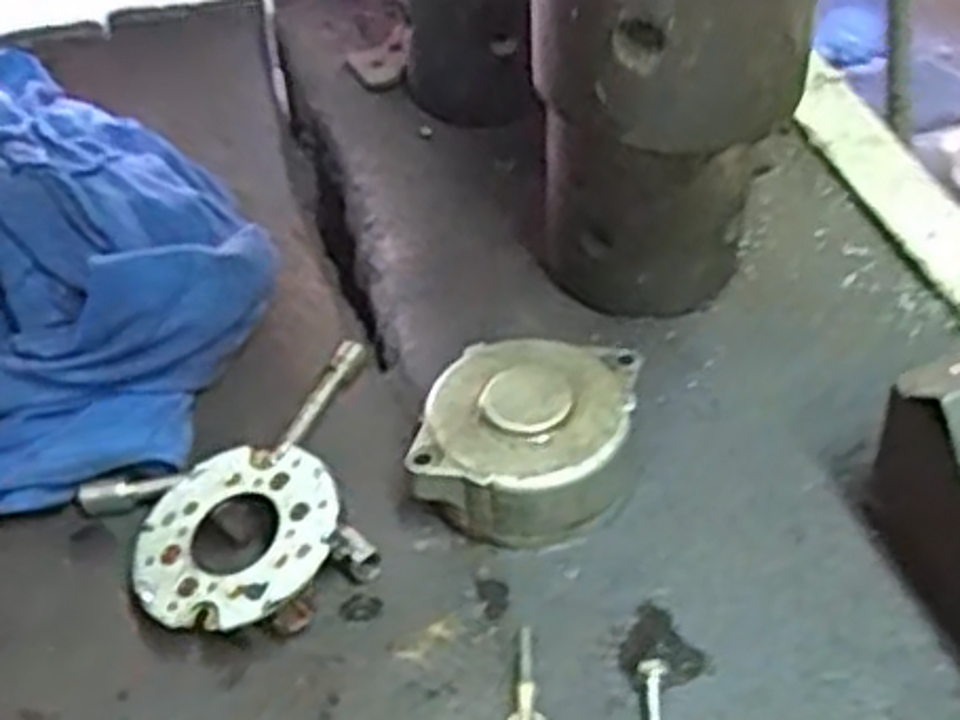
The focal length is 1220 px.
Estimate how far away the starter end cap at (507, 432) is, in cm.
47.6
